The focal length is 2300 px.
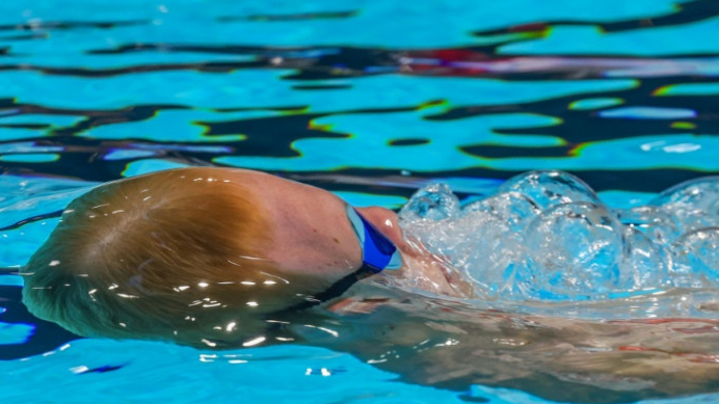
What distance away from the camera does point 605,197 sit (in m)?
6.71

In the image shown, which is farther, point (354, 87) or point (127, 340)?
point (354, 87)

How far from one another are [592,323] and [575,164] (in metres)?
2.54

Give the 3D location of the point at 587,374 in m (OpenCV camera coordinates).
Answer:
(0.41, 0.31, 4.13)

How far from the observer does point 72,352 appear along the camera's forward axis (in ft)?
14.8

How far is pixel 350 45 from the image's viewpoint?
32.0 feet

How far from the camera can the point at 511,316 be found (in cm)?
462

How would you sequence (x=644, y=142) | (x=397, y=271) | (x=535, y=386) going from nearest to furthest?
(x=535, y=386)
(x=397, y=271)
(x=644, y=142)

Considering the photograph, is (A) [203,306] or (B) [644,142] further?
(B) [644,142]

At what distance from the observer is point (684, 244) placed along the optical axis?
18.0 feet

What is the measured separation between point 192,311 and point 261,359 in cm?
17

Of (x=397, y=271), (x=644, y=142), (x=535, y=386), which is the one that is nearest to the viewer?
(x=535, y=386)

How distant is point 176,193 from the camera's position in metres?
4.41

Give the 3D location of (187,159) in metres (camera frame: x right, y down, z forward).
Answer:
(-0.53, -0.13, 7.03)

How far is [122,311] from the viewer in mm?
4327

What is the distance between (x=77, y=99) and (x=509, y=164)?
6.46 ft

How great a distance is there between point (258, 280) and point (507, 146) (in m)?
3.20

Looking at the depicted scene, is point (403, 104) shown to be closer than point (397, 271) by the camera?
No

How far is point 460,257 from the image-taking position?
5.49 metres

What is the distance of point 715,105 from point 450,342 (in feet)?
12.4

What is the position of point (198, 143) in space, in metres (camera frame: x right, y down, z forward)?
(-0.52, -0.19, 7.42)

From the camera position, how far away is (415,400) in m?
4.15

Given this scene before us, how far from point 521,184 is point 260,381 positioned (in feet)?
5.81
